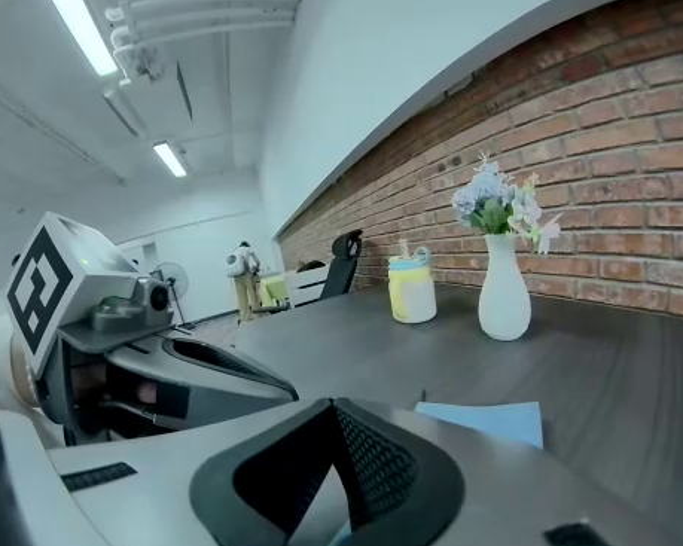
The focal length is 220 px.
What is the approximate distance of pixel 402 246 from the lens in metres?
0.575

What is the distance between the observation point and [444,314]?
1.849 ft

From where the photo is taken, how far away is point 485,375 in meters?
0.290

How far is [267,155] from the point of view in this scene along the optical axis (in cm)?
305.1

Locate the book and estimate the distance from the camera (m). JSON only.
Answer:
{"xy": [484, 421], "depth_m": 0.202}

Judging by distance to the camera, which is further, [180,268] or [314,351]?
[180,268]

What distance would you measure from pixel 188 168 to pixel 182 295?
252.2 cm

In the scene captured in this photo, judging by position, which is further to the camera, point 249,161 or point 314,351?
point 249,161

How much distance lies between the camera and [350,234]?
3.921 feet

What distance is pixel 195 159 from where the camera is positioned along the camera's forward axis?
11.538 ft

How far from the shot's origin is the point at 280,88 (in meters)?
1.842

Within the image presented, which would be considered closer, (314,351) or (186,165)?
(314,351)

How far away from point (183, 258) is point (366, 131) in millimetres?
4643

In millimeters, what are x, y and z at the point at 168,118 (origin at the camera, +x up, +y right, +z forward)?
(2084, -2252, 2214)

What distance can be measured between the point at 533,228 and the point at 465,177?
495 mm

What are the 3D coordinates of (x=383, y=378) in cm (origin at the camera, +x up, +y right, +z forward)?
(-17.8, 7.1, 35.2)

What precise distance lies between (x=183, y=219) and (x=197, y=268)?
1.072 meters

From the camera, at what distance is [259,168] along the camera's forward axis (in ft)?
12.989
